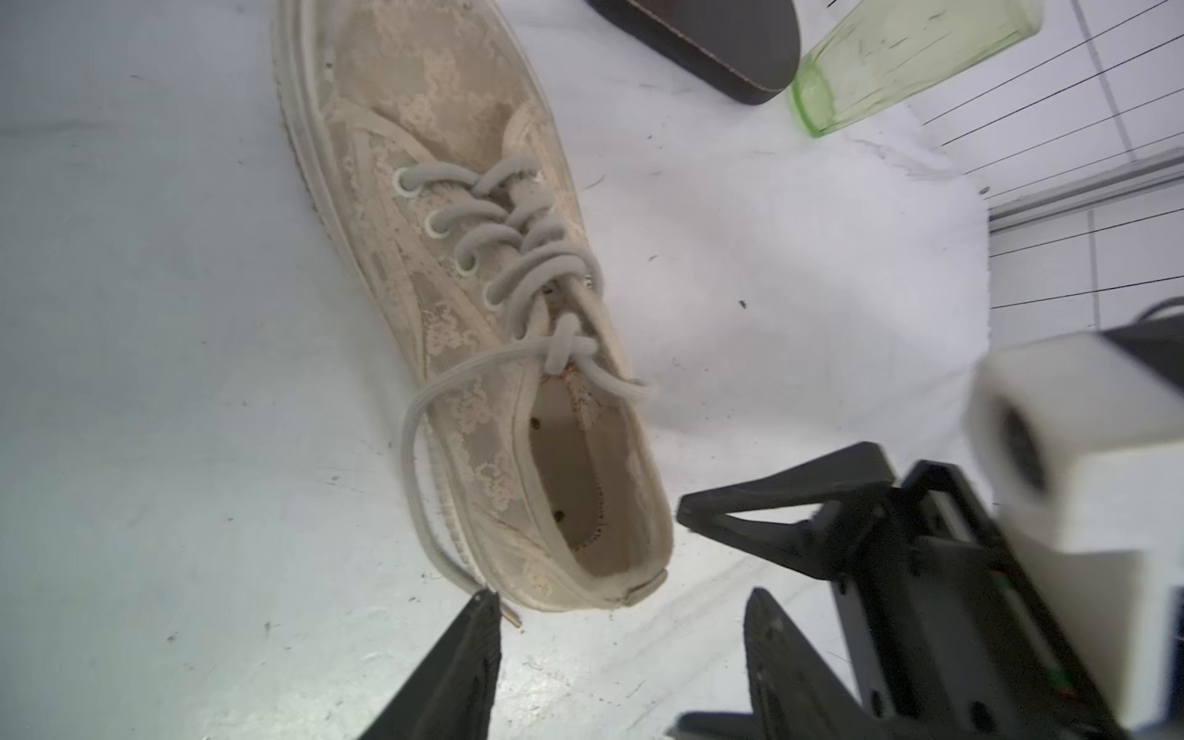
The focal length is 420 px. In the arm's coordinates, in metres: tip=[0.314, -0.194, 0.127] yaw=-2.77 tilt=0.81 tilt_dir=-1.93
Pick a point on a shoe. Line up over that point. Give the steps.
Shoe: at (487, 308)
Spot straight below the gripper: (524, 552)
Error right in the image ≈ -0.012 m
Error up in the image ≈ 0.073 m
Image right, in the arm's axes = (cos(yaw), sin(yaw)) = (cos(-2.77), sin(-2.77)) = (-0.932, -0.363)
Image up, in the arm's axes = (-sin(yaw), cos(yaw)) = (0.363, -0.932)
Move = error right × image right + error up × image up = -0.012 × (-0.932, -0.363) + 0.073 × (0.363, -0.932) = (0.038, -0.064) m
Target = tip + move = (0.314, -0.194) + (0.038, -0.064) = (0.352, -0.258) m
Length of the move = √(0.038² + (-0.064)²) = 0.074 m
Lined up to begin with (within 0.02 m)? 0.074 ≥ 0.02, so no
